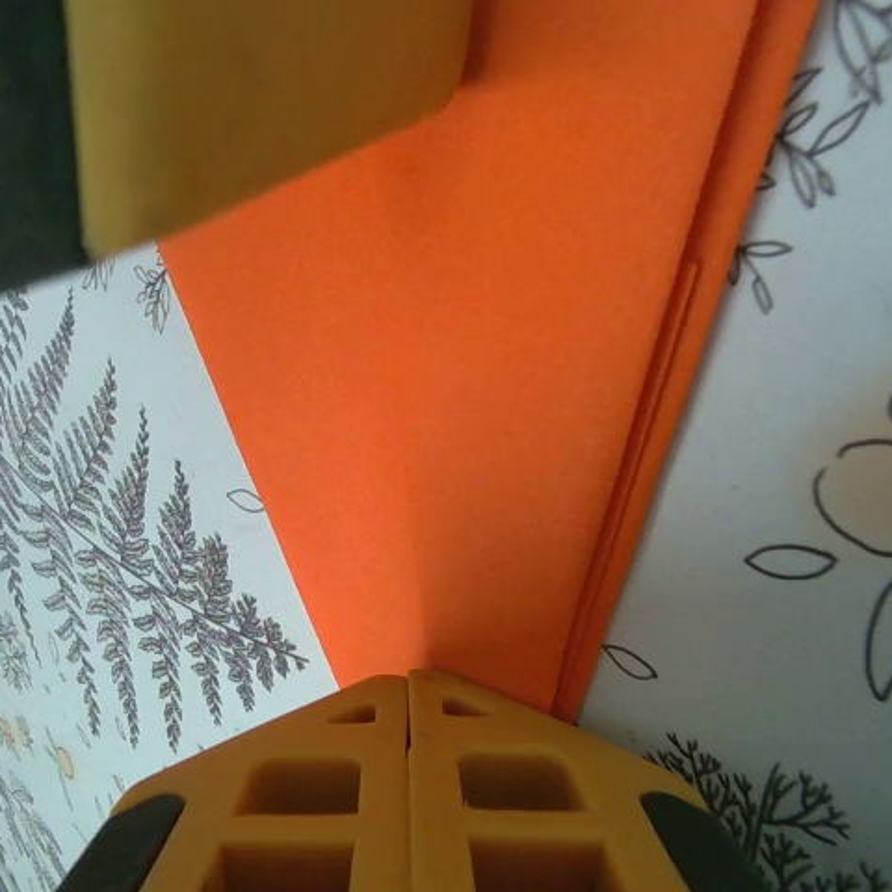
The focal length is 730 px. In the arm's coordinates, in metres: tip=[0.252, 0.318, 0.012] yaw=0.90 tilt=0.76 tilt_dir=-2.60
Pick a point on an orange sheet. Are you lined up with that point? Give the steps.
Orange sheet: pixel (452, 326)
Spot straight below the gripper: (422, 704)
Gap right in the image ~ 0.006 m
Gap up in the image ~ 0.048 m
Image right, in the arm's axes = (cos(yaw), sin(yaw)) = (cos(0.90), sin(0.90)) = (0.622, 0.783)
Image up, in the arm's axes = (-sin(yaw), cos(yaw)) = (-0.783, 0.622)
Move = gap right * image right + gap up * image up = 0.006 * (0.622, 0.783) + 0.048 * (-0.783, 0.622) = (-0.034, 0.035) m
Goal = tip + move = (0.252, 0.318) + (-0.034, 0.035) = (0.218, 0.353) m
Distance to move = sqrt((-0.034)**2 + 0.035**2) = 0.049 m
Lined up (within 0.02 m)? 0.049 >= 0.02, so no
